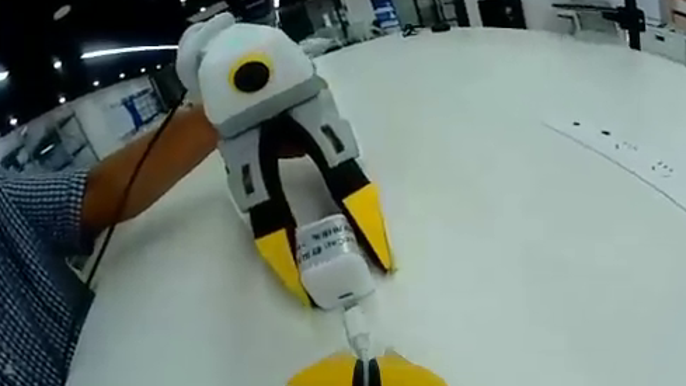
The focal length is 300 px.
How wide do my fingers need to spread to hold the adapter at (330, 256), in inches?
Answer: 1.3
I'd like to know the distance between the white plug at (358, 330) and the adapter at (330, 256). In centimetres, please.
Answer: 3.9
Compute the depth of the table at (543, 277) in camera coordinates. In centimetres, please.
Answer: 13.1
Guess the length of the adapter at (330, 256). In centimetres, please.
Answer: 4.7
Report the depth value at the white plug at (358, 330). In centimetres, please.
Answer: 13.6
